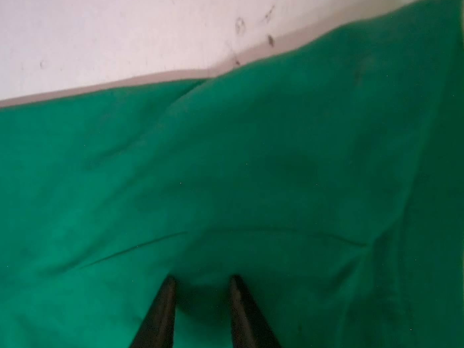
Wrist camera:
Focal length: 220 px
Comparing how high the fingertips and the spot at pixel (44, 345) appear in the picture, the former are higher.
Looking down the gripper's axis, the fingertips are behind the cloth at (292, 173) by 13 mm.
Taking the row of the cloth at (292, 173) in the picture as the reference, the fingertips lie below it.
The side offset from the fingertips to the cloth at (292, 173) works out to 36 mm right.
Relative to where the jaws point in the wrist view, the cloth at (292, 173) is 45 mm up.
